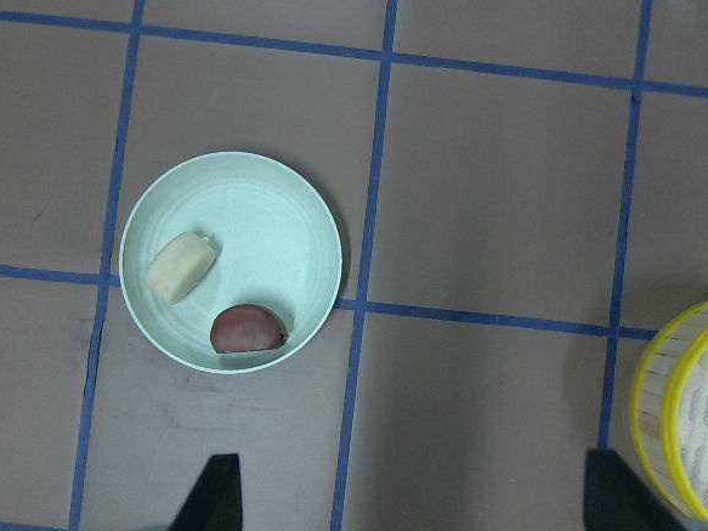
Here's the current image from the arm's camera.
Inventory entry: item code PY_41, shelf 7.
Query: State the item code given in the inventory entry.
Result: The item code is PY_41.
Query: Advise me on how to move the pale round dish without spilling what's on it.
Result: Keep it level and move it slowly so the loose pieces don't slide off.
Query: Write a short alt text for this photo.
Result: A pale round plate with two small objects sits on a grey surface marked with a blue grid, with a yellow-rimmed item at the right edge.
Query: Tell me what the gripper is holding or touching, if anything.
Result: The gripper doesn't appear to be holding or touching anything.
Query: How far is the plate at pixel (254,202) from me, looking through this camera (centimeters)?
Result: 53.6
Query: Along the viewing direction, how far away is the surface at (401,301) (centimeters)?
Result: 53.5
